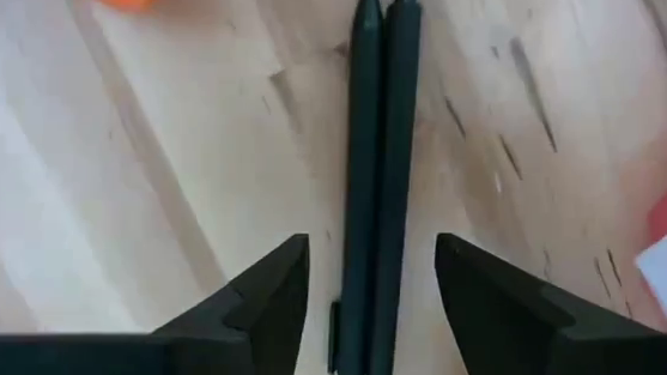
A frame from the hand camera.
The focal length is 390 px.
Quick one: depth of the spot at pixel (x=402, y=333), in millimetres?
143 millimetres
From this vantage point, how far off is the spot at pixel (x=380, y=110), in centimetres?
12.0 centimetres
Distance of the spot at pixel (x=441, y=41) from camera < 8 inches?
yep
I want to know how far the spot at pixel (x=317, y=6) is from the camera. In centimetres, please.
11.6 centimetres
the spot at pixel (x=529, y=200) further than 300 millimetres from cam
nope
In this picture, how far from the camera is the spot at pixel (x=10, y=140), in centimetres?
13.8 centimetres
